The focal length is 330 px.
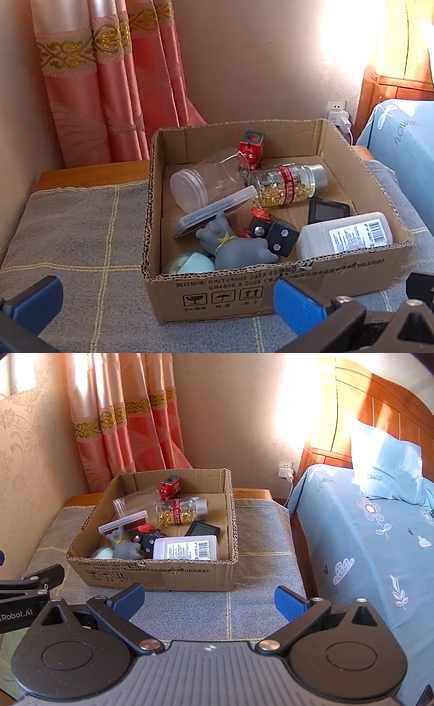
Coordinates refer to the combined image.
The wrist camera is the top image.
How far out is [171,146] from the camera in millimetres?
444

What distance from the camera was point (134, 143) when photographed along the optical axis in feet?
1.890

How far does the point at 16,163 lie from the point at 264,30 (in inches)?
35.49

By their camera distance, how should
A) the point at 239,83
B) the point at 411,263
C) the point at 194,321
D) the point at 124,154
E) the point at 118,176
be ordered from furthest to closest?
1. the point at 239,83
2. the point at 124,154
3. the point at 118,176
4. the point at 411,263
5. the point at 194,321

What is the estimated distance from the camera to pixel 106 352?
251 millimetres

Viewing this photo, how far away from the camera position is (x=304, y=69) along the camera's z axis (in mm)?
1128

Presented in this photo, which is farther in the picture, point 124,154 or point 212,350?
point 124,154

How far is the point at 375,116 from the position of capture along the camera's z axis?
100.9cm

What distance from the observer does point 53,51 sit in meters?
0.441

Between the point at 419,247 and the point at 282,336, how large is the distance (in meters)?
0.226

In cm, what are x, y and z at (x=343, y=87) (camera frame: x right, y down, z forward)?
(50.2, -35.2, 118.1)

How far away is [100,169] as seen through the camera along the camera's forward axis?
0.481m

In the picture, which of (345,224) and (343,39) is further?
(343,39)

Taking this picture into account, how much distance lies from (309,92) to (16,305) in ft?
4.041

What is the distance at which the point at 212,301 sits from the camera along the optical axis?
262 mm

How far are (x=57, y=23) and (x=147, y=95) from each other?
0.319 m

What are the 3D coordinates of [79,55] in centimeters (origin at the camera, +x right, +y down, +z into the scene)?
(-20.5, -19.2, 44.7)
